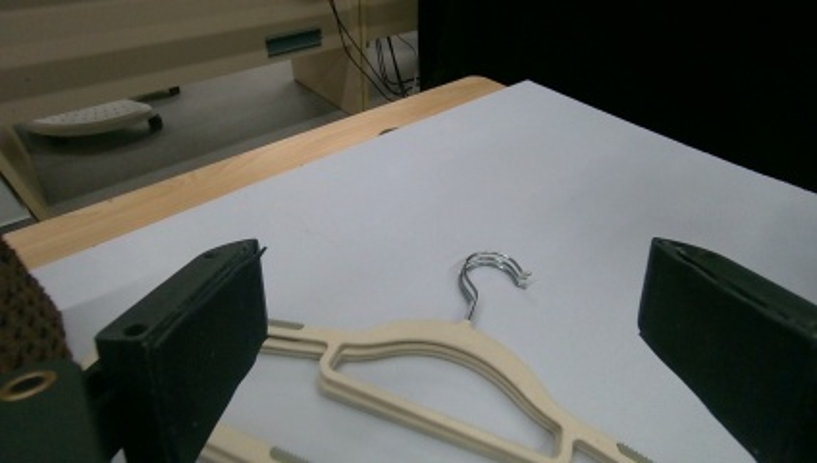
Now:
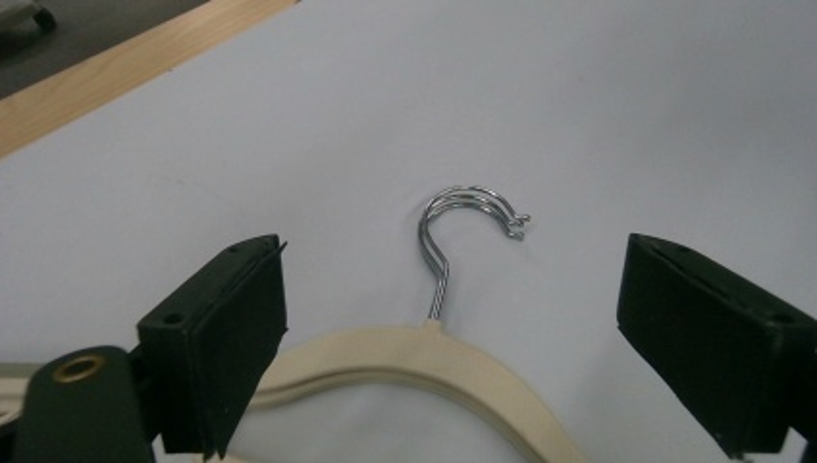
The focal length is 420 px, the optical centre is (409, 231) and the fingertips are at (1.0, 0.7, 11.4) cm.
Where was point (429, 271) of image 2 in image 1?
[464, 298]
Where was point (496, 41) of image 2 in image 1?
[518, 168]
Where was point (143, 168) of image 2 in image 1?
[283, 221]
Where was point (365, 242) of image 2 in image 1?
[424, 277]
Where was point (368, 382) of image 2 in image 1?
[421, 354]
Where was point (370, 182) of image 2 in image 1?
[429, 244]
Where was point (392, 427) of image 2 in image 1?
[436, 379]
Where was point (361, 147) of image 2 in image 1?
[424, 223]
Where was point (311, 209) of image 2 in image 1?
[389, 256]
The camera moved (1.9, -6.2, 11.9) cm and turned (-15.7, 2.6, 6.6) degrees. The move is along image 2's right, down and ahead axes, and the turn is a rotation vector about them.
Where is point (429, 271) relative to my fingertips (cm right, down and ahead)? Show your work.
In image 1: (464, 298)
Lens distortion: small
Corrected for the turn = (464, 298) rotated by (15.7, -2.6, -6.6) degrees = (445, 177)
Shift in y = 177 - 271 = -94 px
Pixels from centre = 177 - 231 = -54 px
Depth = (focal length * move down - pixels from centre * move ahead) / shift = (420 * (-6.2) - (-54) * 11.9) / (-94) = (-2604 - (-642.6)) / (-94) = -1961.4 / (-94) = 20.9 cm
Right of the camera = (x - centre x) * depth / focal length = (429 - 409) * 20.9 / 420 = 1.0 cm
Down from the camera = (y - centre y) * depth / focal length = (271 - 231) * 20.9 / 420 = 2.0 cm
Offset = (right, down, depth) - fingertips = (1.0, 2.0, 20.9) - (1.0, 0.7, 11.4) = (0.0, 1.3, 9.5) cm
Between the fingers? no
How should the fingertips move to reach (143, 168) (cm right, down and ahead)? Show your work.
In image 1: (283, 221)
Lens distortion: small
Corrected for the turn = (283, 221) rotated by (15.7, -2.6, -6.6) degrees = (249, 118)
Shift in x = 249 - 143 = 106 px
Pixels from centre = 249 - 409 = -160 px
Depth = (focal length * move right - pixels from centre * move ahead) / shift = (420 * 1.9 - (-160) * 11.9) / 106 = (798 - (-1904)) / 106 = 2702 / 106 = 25.5 cm
Right of the camera ≈ -16.3 cm
Down from the camera ≈ -3.9 cm
Offset = (right, down, depth) - fingertips = (-16.3, -3.9, 25.5) - (1.0, 0.7, 11.4) = (-17.3, -4.6, 14.1) cm
Between the fingers? no
